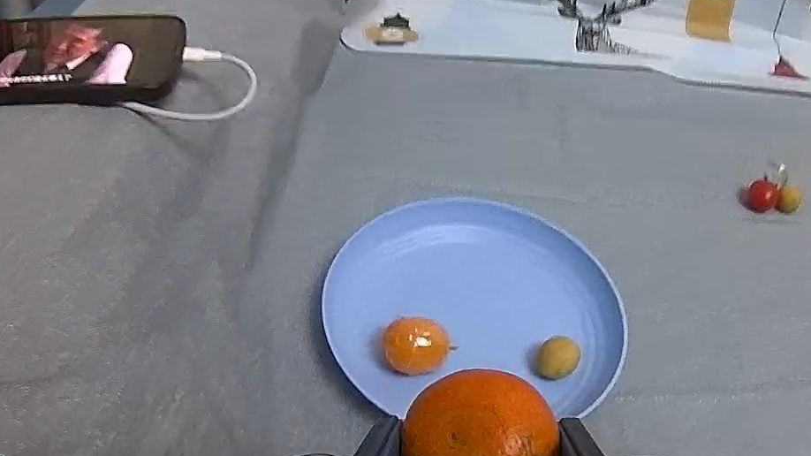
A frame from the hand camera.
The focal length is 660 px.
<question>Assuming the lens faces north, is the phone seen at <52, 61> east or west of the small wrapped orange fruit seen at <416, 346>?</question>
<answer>west</answer>
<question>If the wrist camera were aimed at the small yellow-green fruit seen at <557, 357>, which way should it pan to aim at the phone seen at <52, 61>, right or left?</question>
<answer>left</answer>
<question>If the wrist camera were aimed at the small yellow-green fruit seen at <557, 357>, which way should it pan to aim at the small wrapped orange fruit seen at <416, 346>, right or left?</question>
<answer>left</answer>
